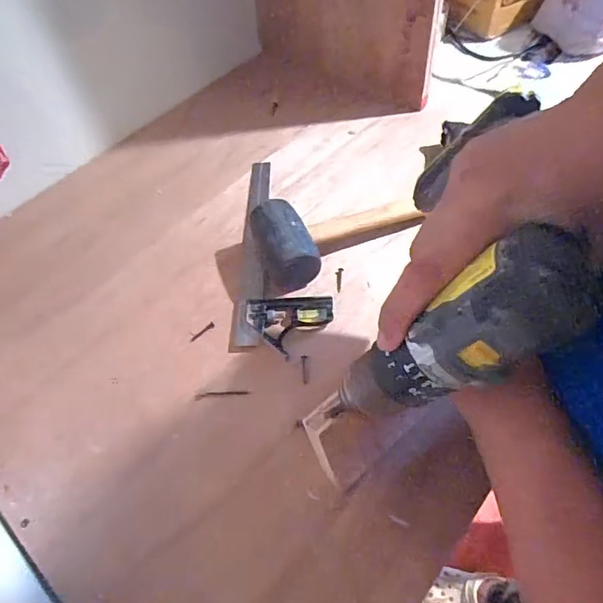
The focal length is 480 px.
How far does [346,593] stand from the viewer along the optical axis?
36.6 cm

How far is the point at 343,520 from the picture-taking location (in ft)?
1.29

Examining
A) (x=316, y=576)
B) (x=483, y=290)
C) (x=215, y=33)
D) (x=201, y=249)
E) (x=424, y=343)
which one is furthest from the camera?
(x=215, y=33)

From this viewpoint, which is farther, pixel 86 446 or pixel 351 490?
pixel 86 446

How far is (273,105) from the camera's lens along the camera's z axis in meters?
0.77

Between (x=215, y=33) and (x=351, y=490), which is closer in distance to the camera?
(x=351, y=490)

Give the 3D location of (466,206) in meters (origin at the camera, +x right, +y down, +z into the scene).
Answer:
(0.084, -0.049, 0.242)

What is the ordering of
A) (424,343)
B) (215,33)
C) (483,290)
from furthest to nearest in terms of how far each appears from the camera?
(215,33) → (424,343) → (483,290)

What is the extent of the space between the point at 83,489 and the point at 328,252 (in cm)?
35.5

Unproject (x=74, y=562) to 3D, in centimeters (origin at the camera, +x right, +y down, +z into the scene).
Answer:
(-18.7, 21.5, 39.1)

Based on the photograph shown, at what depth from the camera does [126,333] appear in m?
0.52

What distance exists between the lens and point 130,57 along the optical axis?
839mm

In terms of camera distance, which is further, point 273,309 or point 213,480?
point 273,309

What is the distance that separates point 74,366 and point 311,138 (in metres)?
0.45

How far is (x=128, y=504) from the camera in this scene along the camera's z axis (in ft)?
1.38

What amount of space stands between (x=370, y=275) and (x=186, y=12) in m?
0.60

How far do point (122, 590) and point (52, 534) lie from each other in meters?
0.08

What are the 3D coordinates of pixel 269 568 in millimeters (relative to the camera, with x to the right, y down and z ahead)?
(-26, 215, 382)

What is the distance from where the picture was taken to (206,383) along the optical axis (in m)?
0.47

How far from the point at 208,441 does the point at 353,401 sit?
0.657 feet

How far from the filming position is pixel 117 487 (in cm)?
42.9

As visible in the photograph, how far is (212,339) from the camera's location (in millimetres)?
504

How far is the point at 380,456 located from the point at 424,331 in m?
0.21
